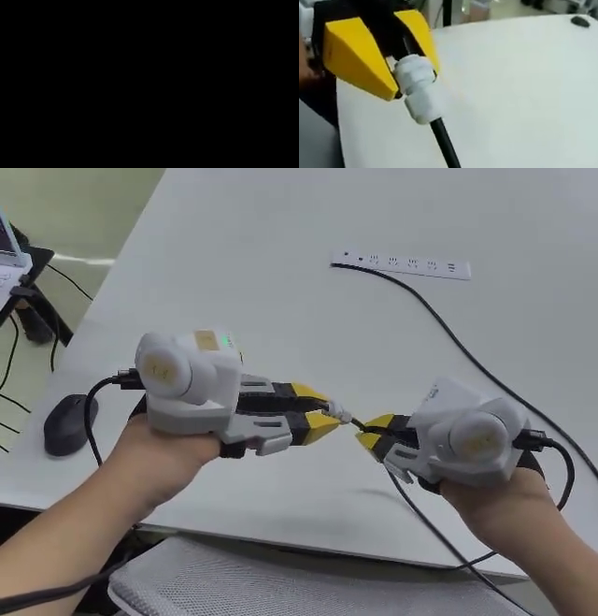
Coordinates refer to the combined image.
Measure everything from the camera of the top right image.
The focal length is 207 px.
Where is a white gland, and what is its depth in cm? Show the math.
Pixel: (418, 87)
Edge pixels: (407, 55), (432, 121)
Apparent size = sqrt((432 - 407)^2 + (121 - 55)^2) = 71 px
Real size ≈ 3.2 cm
Depth = focal length * real size / apparent size = 207 * 3.2 / 71 = 9.3 cm
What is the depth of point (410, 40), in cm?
11.1
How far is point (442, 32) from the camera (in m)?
0.595
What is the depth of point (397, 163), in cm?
26.9
